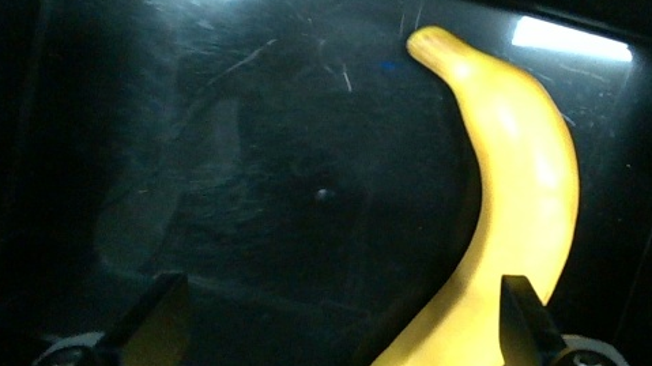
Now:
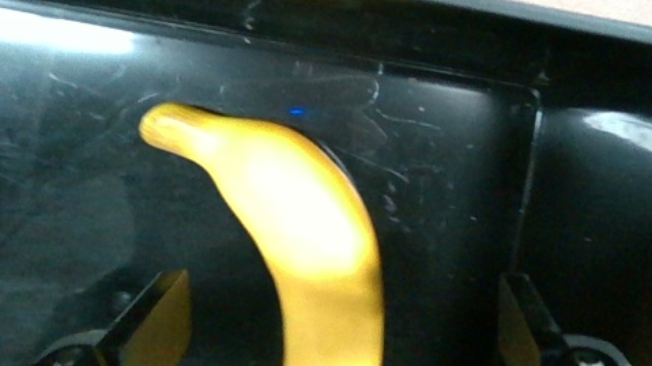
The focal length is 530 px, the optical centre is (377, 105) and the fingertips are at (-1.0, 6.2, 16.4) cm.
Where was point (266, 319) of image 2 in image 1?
[419, 228]
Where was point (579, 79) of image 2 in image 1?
out of view
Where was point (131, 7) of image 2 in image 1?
out of view
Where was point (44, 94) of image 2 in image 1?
[280, 16]
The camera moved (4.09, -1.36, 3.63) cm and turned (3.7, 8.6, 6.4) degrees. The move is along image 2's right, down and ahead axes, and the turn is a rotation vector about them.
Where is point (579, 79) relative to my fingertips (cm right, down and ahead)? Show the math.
Same point in image 1: out of view, so can't triangulate
Estimated depth: about 18.1 cm
Right of the camera = (x - centre x) * depth / focal length = (579 - 377) * 18.1 / 530 = 6.9 cm
Down from the camera = (y - centre y) * depth / focal length = (79 - 105) * 18.1 / 530 = -0.9 cm
From the fingertips = (right, down, depth) - fingertips = (6.9, -0.9, 18.1) - (-1.0, 6.2, 16.4) = (7.9, -7.1, 1.7) cm
Would the fingertips close on that exact spot? no
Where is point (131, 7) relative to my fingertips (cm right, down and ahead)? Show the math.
Same point in image 1: out of view, so can't triangulate
Estimated depth: about 19.1 cm
Right of the camera = (x - centre x) * depth / focal length = (131 - 377) * 19.1 / 530 = -8.9 cm
Down from the camera = (y - centre y) * depth / focal length = (7 - 105) * 19.1 / 530 = -3.5 cm
From the fingertips = (right, down, depth) - fingertips = (-8.9, -3.5, 19.1) - (-1.0, 6.2, 16.4) = (-7.9, -9.7, 2.7) cm
Would the fingertips close on that exact spot? no
